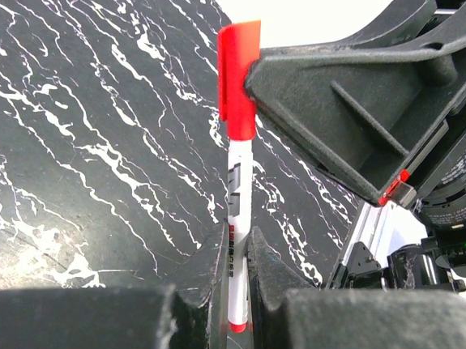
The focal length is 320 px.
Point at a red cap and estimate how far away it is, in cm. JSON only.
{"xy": [240, 38], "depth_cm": 10.4}
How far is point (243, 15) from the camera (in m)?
0.626
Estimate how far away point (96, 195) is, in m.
0.298
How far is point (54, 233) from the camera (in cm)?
26.3
